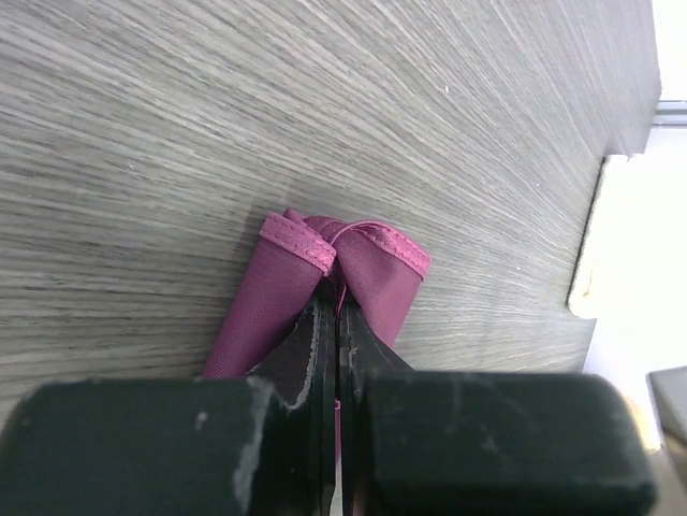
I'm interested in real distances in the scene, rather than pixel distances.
point (137, 41) → point (93, 89) length:
0.015 metres
depth reading for point (93, 89):
0.091 metres
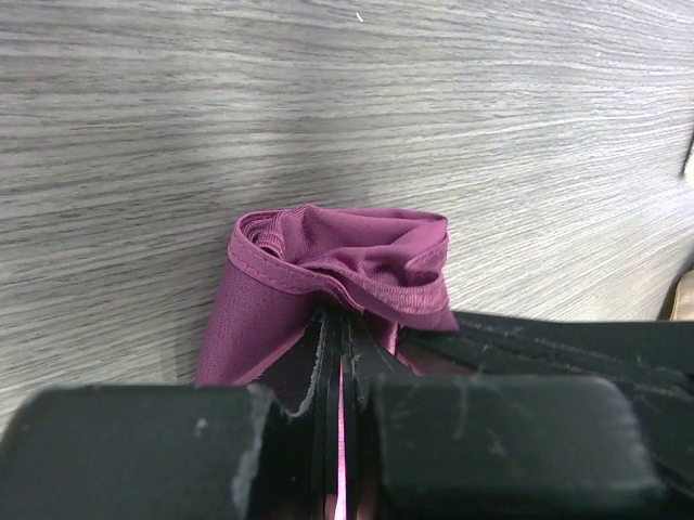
point (657, 271) → point (30, 376) length:
0.483 metres
depth reading for point (76, 142):
0.095 metres
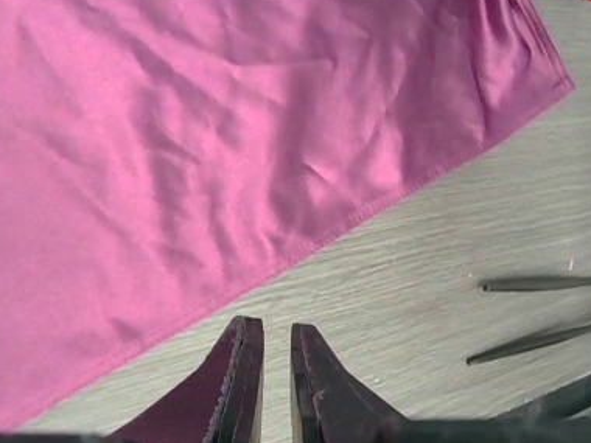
point (246, 345) → point (347, 375) length:
0.025 metres
depth reading for point (246, 345):
0.121 metres
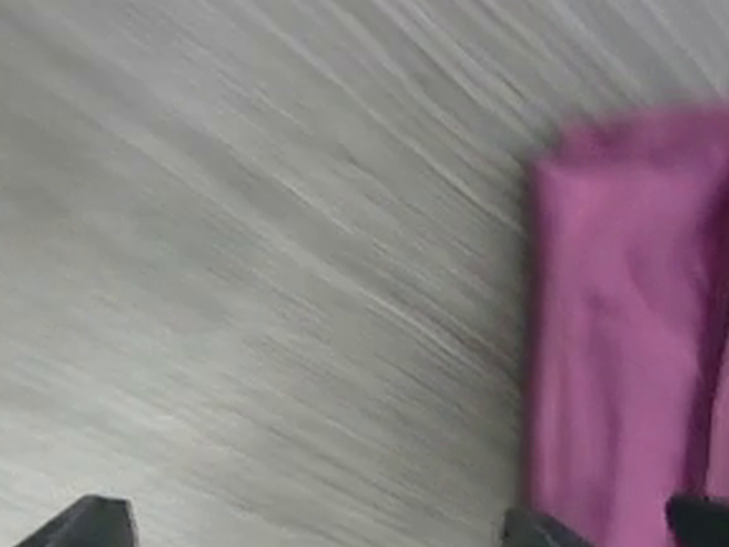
point (543, 533) → point (3, 31) length:
0.140 metres
depth reading for point (543, 533):
0.124 metres
